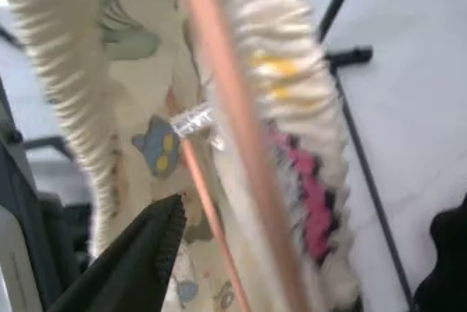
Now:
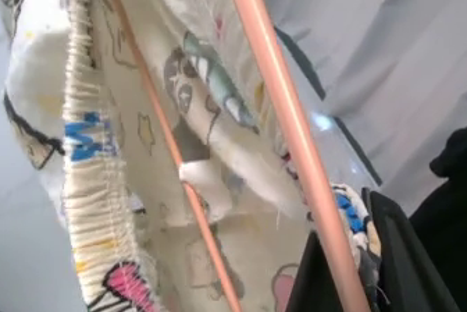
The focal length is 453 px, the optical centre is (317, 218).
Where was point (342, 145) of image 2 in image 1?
out of view
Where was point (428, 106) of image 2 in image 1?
out of view
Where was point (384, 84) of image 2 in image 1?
out of view
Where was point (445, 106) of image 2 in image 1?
out of view
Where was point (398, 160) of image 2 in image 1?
out of view
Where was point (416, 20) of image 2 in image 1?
out of view
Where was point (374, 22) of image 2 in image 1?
out of view
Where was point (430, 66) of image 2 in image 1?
out of view
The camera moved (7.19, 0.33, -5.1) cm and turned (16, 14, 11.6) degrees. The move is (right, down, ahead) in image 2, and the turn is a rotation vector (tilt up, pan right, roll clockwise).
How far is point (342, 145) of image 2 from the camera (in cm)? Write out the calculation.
In image 1: out of view, so can't triangulate
Estimated depth ~ 171.4 cm
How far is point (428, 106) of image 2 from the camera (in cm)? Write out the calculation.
In image 1: out of view, so can't triangulate
Estimated depth ~ 146.6 cm
